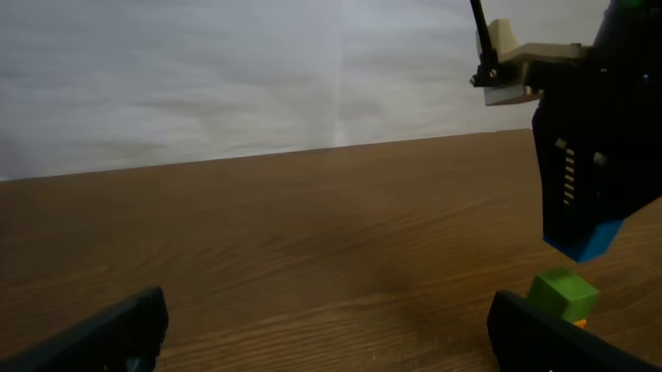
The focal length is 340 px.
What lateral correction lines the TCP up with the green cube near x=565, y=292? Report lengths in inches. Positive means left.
-5.6
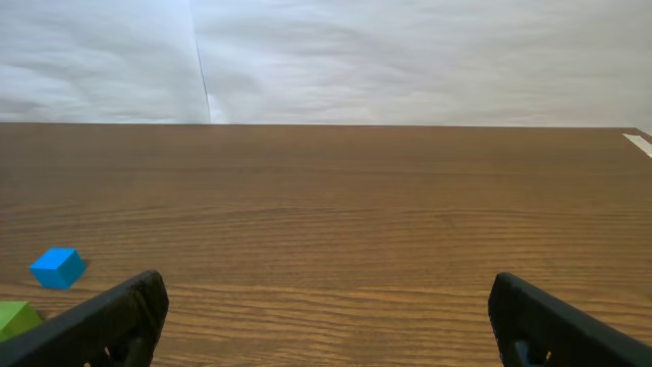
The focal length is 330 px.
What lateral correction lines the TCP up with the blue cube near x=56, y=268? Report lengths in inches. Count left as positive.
+9.6
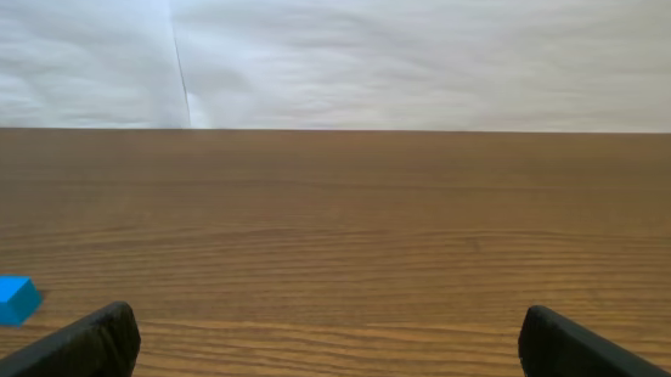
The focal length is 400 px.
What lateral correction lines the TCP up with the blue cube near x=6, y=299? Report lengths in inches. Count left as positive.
+9.7
